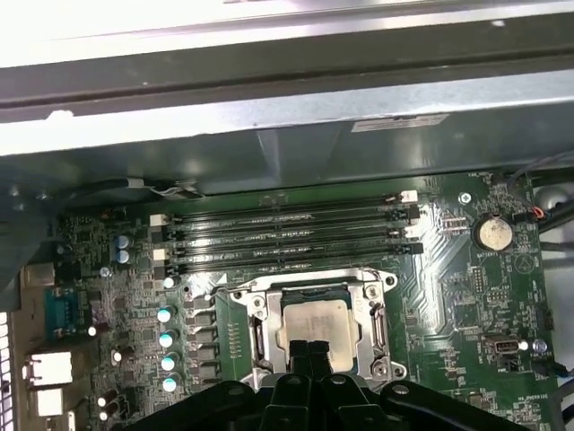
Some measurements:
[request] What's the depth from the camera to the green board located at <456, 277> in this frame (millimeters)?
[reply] approx. 219 mm
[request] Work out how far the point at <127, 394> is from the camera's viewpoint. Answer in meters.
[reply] approx. 0.218 m
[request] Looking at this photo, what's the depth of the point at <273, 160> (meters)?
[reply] approx. 0.160 m
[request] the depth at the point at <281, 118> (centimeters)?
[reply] approx. 7.5 cm
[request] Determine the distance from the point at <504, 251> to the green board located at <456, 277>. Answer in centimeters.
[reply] approx. 3.4 cm
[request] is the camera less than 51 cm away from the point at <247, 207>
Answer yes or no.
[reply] yes
